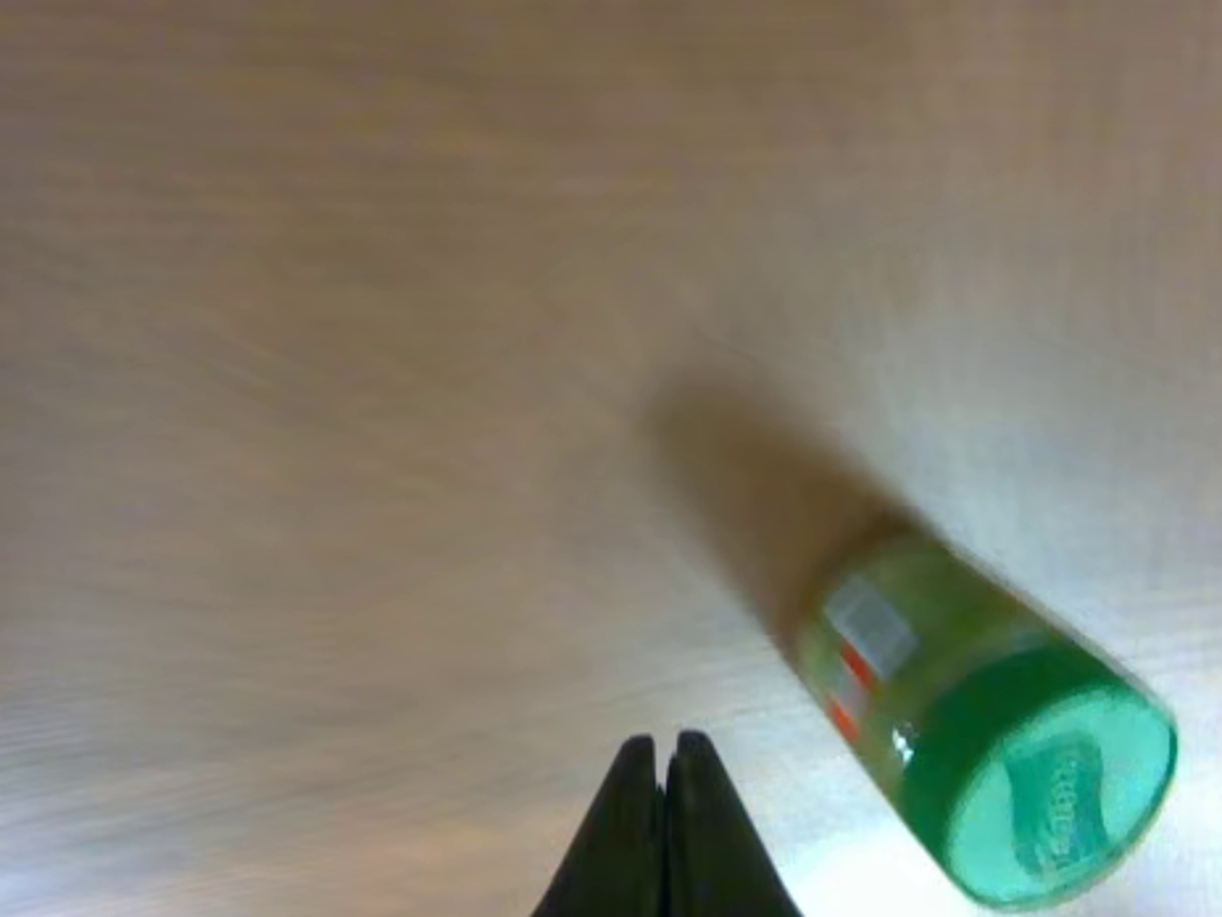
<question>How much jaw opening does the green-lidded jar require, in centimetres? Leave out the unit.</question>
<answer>6.0</answer>
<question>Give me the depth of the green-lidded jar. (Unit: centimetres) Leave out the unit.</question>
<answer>18.9</answer>
